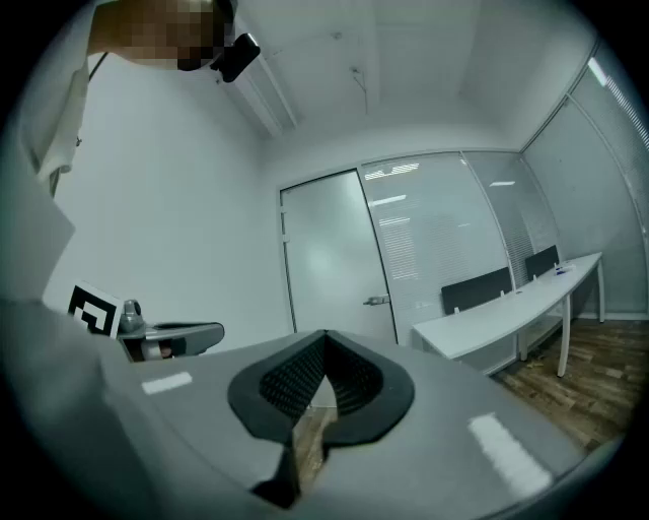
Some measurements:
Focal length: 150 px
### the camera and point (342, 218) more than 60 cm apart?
Yes

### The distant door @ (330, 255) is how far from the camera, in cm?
About 133.2 cm.

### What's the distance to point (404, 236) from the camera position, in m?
The camera is 1.199 m from point (404, 236).

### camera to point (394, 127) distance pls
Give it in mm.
I'd say 1426 mm.

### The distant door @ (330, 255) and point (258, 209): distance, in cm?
Just about 98.5 cm.

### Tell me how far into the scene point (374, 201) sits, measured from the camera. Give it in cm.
I'd estimate 131.4 cm.

